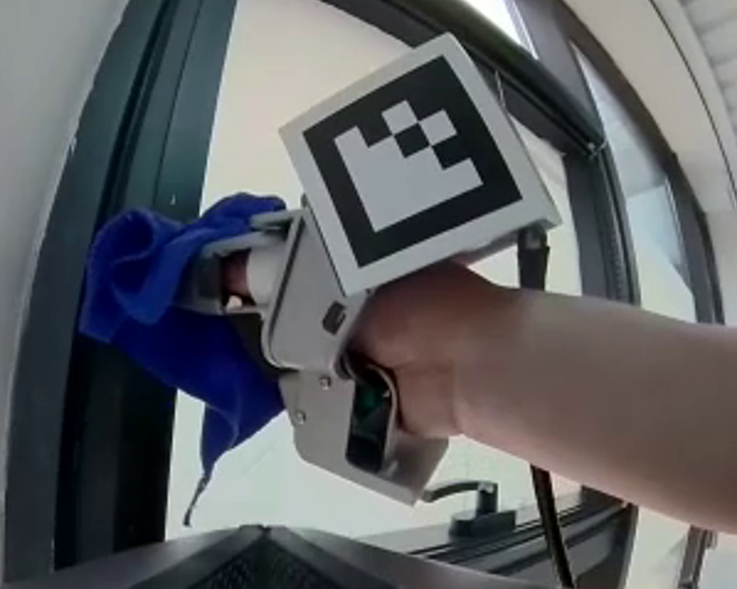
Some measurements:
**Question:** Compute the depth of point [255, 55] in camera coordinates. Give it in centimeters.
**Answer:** 41.7cm.

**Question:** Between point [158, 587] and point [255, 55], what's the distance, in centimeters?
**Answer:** 51.9cm.

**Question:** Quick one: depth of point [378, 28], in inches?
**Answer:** 22.8in.

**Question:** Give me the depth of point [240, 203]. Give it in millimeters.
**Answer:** 187mm.

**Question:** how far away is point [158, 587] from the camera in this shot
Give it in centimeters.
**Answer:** 5.1cm.

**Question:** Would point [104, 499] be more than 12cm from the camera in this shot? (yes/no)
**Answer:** Yes.

